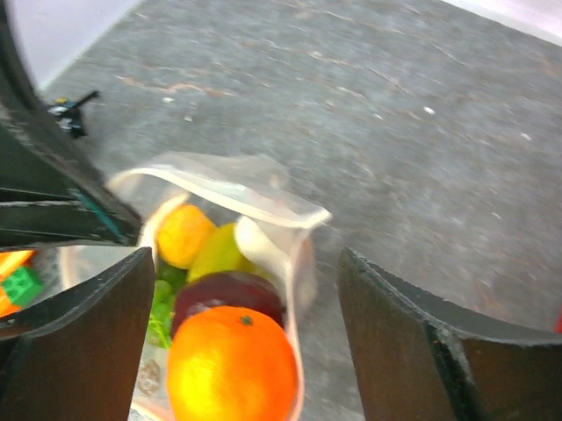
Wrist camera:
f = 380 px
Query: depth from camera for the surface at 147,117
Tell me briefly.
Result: The surface at 147,117 is at a depth of 491 mm.
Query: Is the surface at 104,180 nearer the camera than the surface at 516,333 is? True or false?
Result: false
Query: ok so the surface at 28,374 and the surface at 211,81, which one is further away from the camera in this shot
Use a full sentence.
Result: In this photo, of the surface at 28,374 and the surface at 211,81, the more distant one is the surface at 211,81.
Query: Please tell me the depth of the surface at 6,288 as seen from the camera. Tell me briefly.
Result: The scene depth at the surface at 6,288 is 390 mm.
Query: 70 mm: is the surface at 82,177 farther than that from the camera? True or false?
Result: true
